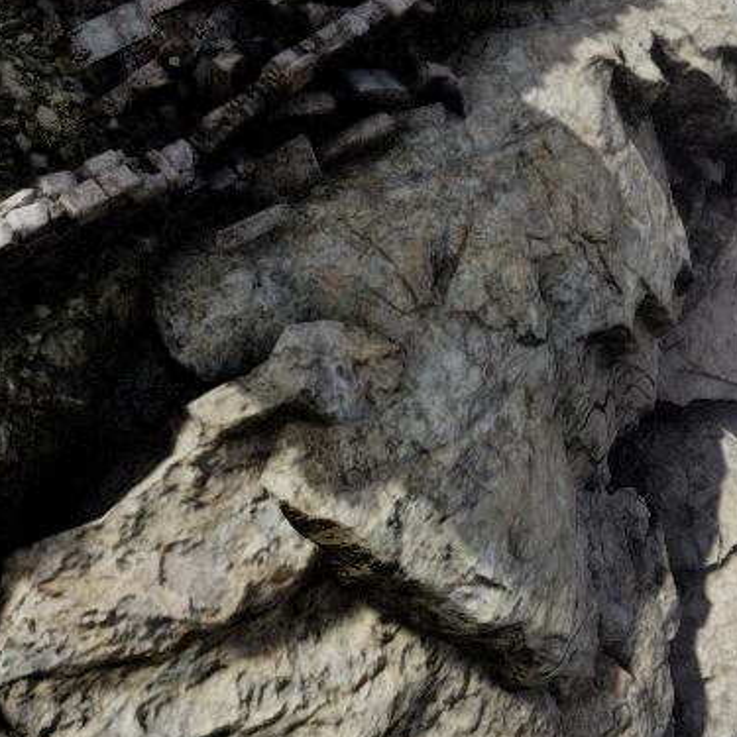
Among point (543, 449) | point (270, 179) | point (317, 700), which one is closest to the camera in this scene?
point (317, 700)

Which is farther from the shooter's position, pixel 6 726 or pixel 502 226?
pixel 502 226

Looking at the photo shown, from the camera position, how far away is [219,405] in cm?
382

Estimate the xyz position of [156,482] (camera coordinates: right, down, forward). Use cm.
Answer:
(-129, 68, 373)

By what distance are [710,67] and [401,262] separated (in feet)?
21.4

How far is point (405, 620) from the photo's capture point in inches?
192

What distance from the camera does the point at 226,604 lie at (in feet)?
12.8

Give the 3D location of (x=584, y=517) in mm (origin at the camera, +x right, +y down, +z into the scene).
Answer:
(2161, 1492, 6832)

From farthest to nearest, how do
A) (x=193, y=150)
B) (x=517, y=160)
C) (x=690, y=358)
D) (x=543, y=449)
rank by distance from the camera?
(x=690, y=358)
(x=517, y=160)
(x=543, y=449)
(x=193, y=150)

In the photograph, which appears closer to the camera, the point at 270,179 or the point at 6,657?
the point at 6,657

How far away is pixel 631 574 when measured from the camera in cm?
766

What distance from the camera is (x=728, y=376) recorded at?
1334 centimetres

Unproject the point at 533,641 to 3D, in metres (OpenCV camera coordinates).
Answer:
(1.24, 2.09, 5.20)

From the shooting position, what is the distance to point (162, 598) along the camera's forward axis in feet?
12.2

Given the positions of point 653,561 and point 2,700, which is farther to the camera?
point 653,561

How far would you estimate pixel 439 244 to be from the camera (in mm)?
5132

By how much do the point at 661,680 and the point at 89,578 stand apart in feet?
21.6

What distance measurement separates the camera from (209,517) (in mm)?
3891

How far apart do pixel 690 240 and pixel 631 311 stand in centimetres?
582

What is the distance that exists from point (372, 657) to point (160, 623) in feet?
5.49

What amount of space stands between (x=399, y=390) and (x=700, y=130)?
25.3 ft

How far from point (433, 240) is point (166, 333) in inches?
89.9

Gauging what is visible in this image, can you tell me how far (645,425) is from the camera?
12.8 meters
